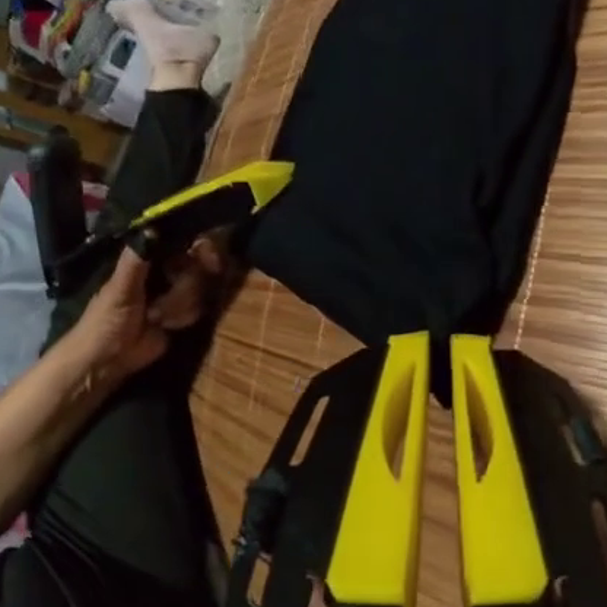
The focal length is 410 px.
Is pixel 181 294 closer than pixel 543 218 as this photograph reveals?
No

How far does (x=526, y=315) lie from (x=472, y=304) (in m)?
0.032

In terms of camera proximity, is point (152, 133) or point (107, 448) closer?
point (107, 448)

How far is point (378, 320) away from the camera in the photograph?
25.0 cm

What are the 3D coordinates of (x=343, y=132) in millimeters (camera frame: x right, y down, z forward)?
(24, -131, 304)

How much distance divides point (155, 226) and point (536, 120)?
284mm

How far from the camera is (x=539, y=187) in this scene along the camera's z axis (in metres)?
0.201

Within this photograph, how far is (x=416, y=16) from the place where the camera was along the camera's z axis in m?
0.268

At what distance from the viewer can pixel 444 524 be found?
0.703 feet

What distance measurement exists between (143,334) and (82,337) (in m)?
0.060

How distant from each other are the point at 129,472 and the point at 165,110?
59.9 centimetres

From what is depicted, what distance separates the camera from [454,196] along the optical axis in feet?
0.731

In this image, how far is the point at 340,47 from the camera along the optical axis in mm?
336

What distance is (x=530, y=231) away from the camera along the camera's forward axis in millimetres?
204

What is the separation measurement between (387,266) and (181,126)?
0.604 m

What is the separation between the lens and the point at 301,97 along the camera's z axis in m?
0.368

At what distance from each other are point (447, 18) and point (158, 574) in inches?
22.56

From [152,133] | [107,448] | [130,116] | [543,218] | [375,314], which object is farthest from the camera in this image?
[130,116]

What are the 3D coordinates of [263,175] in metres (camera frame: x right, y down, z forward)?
(-0.036, -0.103, 0.337)

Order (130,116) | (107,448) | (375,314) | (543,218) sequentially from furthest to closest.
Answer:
(130,116)
(107,448)
(375,314)
(543,218)

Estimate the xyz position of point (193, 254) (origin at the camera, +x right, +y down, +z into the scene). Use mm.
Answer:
(-101, -45, 379)

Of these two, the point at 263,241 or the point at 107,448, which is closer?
the point at 263,241

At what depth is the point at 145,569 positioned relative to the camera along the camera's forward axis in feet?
1.266
